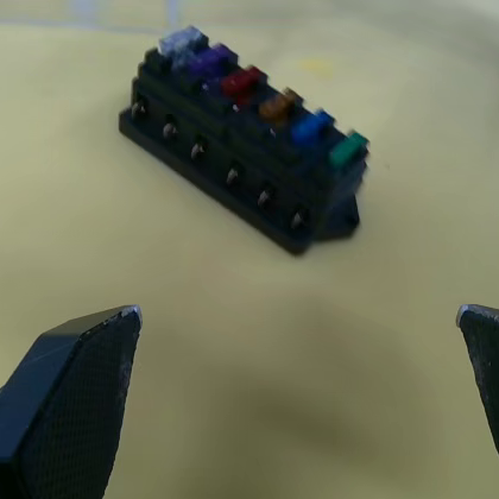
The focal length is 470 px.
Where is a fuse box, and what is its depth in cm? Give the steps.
Pixel: (239, 150)
Edges: (138, 69), (358, 215)
Apparent size = √((358 − 138)² + (215 − 69)²) = 264 px
Physical size ≈ 10.8 cm
Depth = focal length × physical size ÷ apparent size = 470 × 10.8 ÷ 264 = 19.2 cm
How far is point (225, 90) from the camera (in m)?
0.18
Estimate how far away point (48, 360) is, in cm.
6.8
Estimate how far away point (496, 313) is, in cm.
9.4
